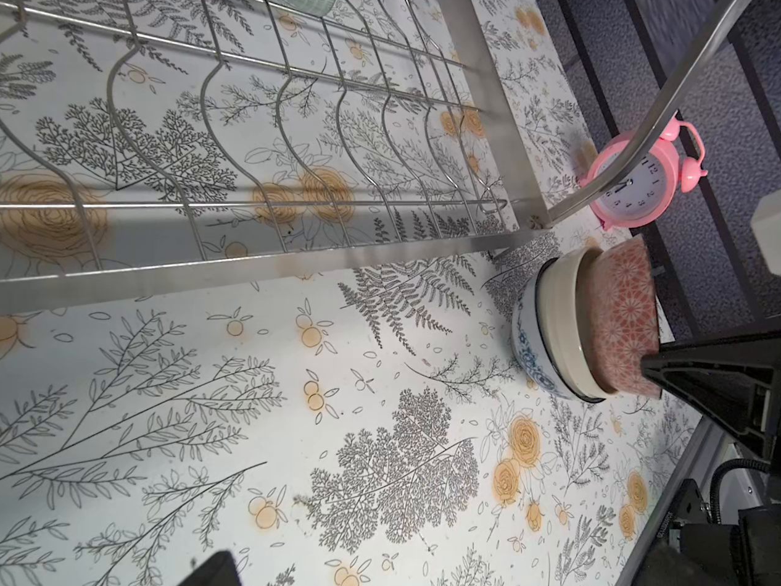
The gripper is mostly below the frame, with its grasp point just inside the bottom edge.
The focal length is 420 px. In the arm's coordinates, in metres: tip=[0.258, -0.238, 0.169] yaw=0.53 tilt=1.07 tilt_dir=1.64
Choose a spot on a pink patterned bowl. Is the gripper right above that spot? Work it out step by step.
Pink patterned bowl: pixel (623, 309)
Where the gripper would land: (243, 552)
Gap right in the image ≈ 0.184 m
Gap up in the image ≈ 0.136 m
Image right, in the arm's axes = (cos(yaw), sin(yaw)) = (cos(0.53), sin(0.53)) = (0.863, 0.506)
Image up, in the arm's axes = (-sin(yaw), cos(yaw)) = (-0.506, 0.863)
Move = gap right * image right + gap up * image up = 0.184 * (0.863, 0.506) + 0.136 * (-0.506, 0.863) = (0.090, 0.210) m
Target = tip + move = (0.258, -0.238) + (0.090, 0.210) = (0.348, -0.028) m
Distance to move = sqrt(0.090^2 + 0.210^2) = 0.228 m
Lined up (within 0.02 m)? 0.228 >= 0.02, so no
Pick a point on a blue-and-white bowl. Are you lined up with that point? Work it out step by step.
Blue-and-white bowl: pixel (532, 355)
Where the gripper would land: (243, 552)
Gap right in the image ≈ 0.179 m
Gap up in the image ≈ 0.126 m
Image right, in the arm's axes = (cos(yaw), sin(yaw)) = (cos(0.53), sin(0.53)) = (0.863, 0.506)
Image up, in the arm's axes = (-sin(yaw), cos(yaw)) = (-0.506, 0.863)
Move = gap right * image right + gap up * image up = 0.179 * (0.863, 0.506) + 0.126 * (-0.506, 0.863) = (0.091, 0.199) m
Target = tip + move = (0.258, -0.238) + (0.091, 0.199) = (0.349, -0.039) m
Distance to move = sqrt(0.091^2 + 0.199^2) = 0.219 m
Lined up (within 0.02 m)? 0.219 >= 0.02, so no
